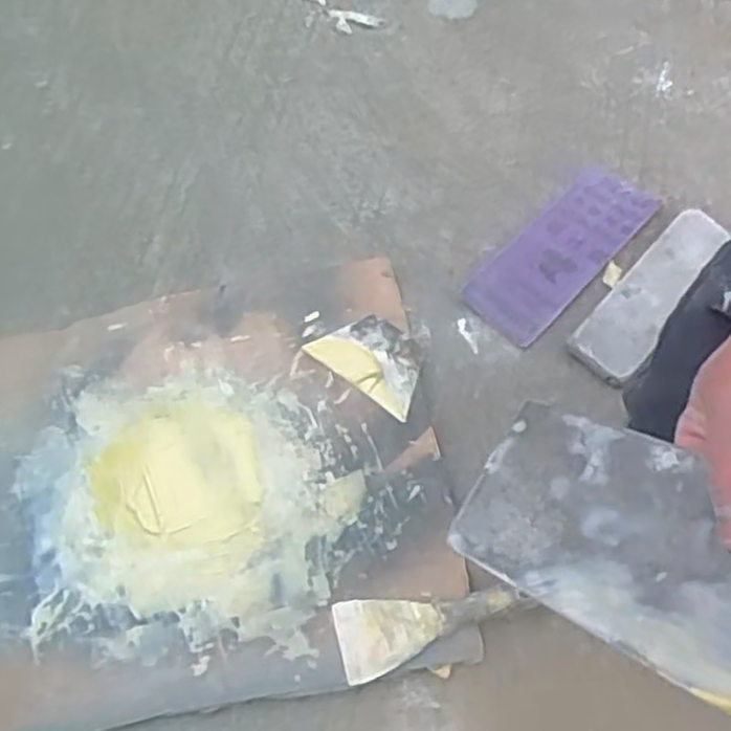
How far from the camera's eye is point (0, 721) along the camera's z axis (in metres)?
0.714

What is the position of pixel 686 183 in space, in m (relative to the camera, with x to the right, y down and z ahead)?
(0.393, -0.222, 0.938)

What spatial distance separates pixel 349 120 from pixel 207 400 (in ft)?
1.428

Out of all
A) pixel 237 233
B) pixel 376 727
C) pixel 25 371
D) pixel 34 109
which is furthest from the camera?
pixel 34 109

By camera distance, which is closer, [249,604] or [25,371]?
[249,604]

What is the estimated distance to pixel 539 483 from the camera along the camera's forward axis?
37.5 cm

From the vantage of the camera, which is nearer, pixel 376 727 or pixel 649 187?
pixel 376 727

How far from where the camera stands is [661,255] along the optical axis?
34.25 inches

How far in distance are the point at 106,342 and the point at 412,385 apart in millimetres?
344

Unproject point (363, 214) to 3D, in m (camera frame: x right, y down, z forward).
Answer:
(-0.002, -0.187, 0.949)

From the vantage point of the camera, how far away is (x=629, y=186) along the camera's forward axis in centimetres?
93.5

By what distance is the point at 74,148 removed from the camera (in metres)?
1.005

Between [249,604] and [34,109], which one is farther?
[34,109]

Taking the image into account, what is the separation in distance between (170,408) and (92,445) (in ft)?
0.287

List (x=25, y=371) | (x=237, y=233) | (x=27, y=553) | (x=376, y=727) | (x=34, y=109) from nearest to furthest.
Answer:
(x=376, y=727)
(x=27, y=553)
(x=25, y=371)
(x=237, y=233)
(x=34, y=109)

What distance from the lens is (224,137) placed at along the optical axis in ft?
3.323

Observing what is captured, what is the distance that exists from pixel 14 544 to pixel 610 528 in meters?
0.646

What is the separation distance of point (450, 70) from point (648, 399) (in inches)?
22.85

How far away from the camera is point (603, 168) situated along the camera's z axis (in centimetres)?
95.2

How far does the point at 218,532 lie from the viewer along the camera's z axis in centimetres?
76.7

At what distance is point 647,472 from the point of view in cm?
34.1

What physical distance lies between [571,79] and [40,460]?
816 millimetres

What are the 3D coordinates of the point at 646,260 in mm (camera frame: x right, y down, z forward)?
(320, -120, 872)
